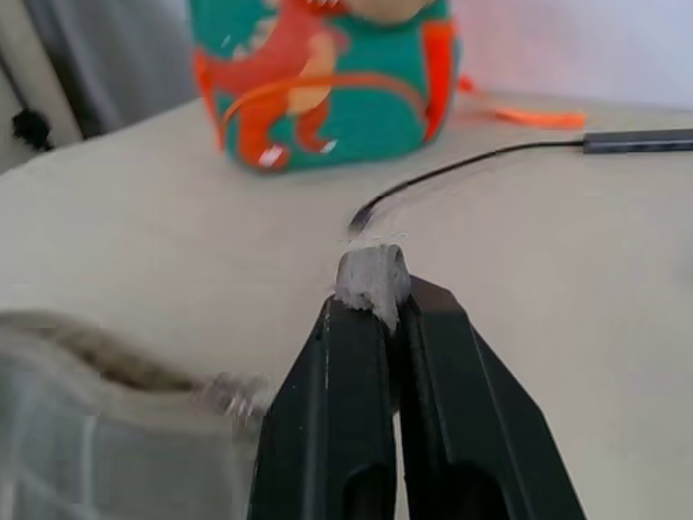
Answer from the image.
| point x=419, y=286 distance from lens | 87 millimeters |
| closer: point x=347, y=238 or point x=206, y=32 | point x=347, y=238 |
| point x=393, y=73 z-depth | 513 millimeters |
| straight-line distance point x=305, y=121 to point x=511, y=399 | 482 millimeters |
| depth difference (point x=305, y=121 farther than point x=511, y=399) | 455 millimeters |
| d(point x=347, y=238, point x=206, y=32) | 254 millimeters |
